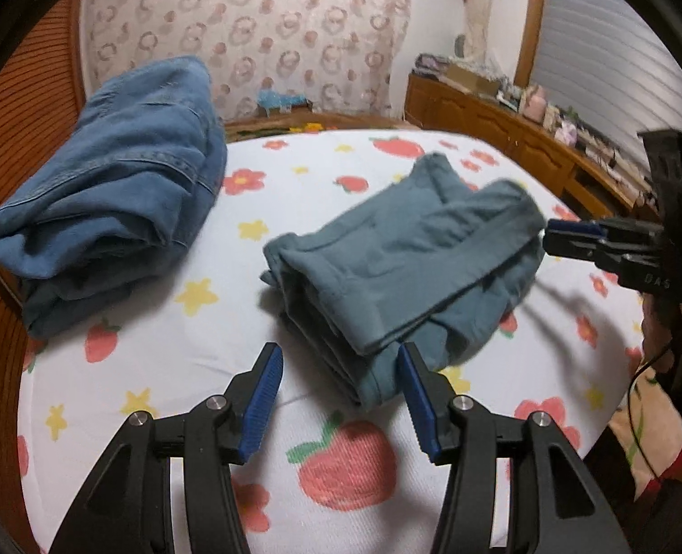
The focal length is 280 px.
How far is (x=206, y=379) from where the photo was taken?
131 millimetres

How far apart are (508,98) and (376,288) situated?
1.957 meters

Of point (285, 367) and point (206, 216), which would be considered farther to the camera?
point (206, 216)

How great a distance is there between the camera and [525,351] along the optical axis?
15.7 centimetres

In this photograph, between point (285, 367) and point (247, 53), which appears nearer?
point (285, 367)

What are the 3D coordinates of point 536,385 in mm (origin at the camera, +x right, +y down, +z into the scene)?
(127, 70, 140)

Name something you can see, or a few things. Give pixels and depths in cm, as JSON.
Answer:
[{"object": "folded blue jeans", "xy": [109, 196], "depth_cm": 11.3}, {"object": "flower-and-strawberry bedsheet", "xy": [167, 363], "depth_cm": 13.3}]

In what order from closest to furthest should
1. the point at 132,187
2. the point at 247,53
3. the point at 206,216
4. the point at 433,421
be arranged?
1. the point at 433,421
2. the point at 132,187
3. the point at 206,216
4. the point at 247,53

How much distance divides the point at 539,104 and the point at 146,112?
1.845 metres

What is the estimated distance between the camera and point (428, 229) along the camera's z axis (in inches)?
6.73

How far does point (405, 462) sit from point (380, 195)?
0.681 feet

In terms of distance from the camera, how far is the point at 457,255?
0.159 m

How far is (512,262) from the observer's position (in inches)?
6.81

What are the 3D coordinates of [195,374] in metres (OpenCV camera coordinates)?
(-0.080, 0.053, 0.131)

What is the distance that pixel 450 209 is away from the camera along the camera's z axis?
0.584ft

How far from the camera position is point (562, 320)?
177 mm

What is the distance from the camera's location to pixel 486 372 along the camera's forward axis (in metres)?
0.146

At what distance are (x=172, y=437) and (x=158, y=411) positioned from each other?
74 millimetres
